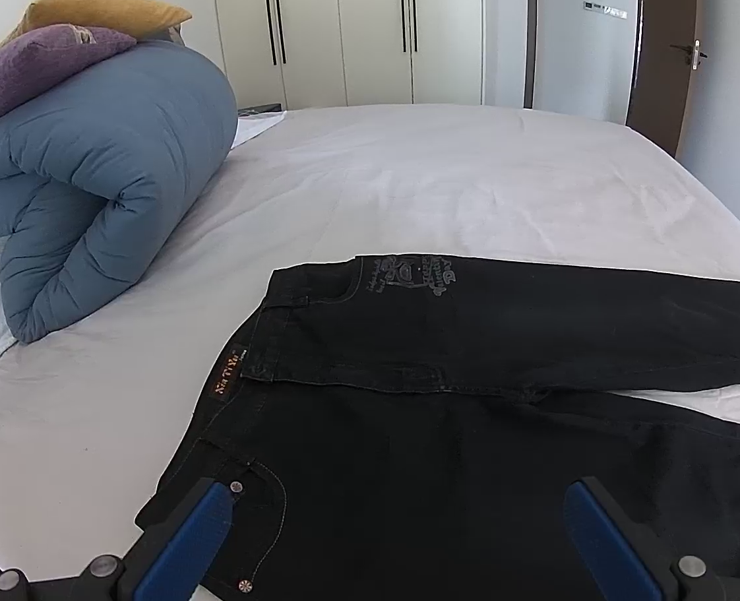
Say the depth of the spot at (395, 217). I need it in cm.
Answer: Around 66.3 cm.
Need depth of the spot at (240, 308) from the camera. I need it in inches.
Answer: The spot at (240, 308) sits about 20.4 in away.
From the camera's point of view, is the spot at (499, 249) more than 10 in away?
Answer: yes
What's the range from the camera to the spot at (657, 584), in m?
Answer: It's 0.054 m away.
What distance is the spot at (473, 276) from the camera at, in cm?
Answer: Approximately 47.5 cm.
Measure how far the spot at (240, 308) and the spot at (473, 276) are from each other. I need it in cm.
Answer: Looks like 29.9 cm.
